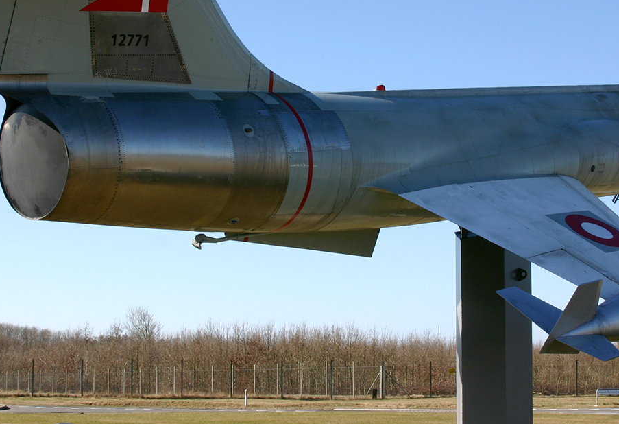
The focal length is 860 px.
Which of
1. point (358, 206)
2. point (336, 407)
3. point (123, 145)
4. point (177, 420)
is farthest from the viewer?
point (336, 407)

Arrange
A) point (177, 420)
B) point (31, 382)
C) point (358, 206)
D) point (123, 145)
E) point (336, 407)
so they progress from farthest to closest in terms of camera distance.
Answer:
point (31, 382) → point (336, 407) → point (177, 420) → point (358, 206) → point (123, 145)

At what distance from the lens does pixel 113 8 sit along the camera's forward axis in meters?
8.01

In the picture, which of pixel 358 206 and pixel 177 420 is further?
pixel 177 420

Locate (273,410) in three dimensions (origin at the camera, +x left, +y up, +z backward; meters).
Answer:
(1.49, -8.36, -36.92)

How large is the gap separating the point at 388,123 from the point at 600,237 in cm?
250

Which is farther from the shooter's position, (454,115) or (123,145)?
(454,115)

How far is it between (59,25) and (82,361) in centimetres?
5159

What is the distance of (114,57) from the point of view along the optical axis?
26.4ft

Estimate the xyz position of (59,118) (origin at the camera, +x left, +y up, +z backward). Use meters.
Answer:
(2.13, 0.80, -7.37)

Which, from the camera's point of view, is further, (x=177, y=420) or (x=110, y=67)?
(x=177, y=420)

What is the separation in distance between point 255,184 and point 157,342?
59.4 m

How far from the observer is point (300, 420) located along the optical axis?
2983 centimetres

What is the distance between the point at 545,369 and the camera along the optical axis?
4896 cm

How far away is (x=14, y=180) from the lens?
7.74m

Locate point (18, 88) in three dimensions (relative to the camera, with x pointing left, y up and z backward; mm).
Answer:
(2561, 1085, -7616)

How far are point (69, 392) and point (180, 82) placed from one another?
53.4 m

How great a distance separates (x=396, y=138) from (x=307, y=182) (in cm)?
130

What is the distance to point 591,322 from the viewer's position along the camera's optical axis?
7.06 meters

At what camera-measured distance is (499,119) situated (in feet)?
32.9

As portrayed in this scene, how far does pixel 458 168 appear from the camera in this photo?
947 centimetres

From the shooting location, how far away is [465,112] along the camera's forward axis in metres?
9.91

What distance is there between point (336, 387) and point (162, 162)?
145 feet
